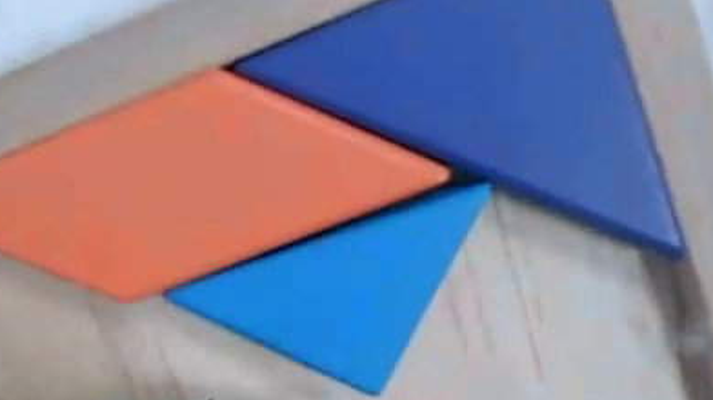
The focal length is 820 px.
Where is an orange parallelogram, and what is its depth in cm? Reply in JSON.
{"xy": [171, 180], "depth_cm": 11.1}
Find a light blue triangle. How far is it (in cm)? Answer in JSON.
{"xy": [348, 291], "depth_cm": 11.3}
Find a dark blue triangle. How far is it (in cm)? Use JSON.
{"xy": [501, 73], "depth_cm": 10.8}
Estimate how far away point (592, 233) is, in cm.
11.9
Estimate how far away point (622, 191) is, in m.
0.111
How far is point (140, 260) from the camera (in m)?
0.113
